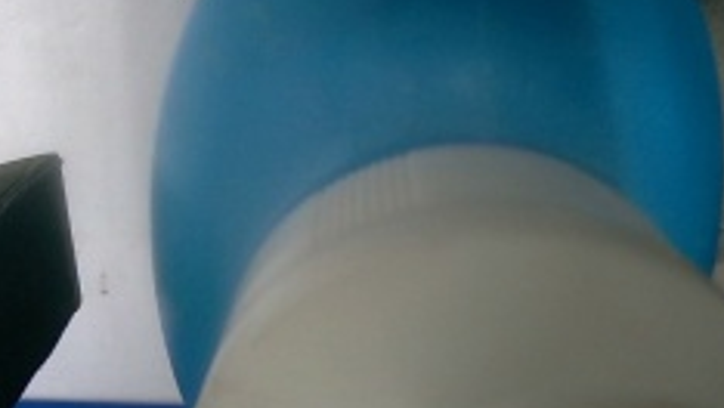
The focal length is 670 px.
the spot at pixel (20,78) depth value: 24 centimeters.
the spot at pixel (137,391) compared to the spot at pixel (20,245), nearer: The spot at pixel (20,245).
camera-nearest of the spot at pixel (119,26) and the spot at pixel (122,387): The spot at pixel (119,26).
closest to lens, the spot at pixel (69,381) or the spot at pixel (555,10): The spot at pixel (555,10).
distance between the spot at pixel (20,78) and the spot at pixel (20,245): 19 centimeters.
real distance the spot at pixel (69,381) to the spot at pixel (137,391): 3 centimeters.
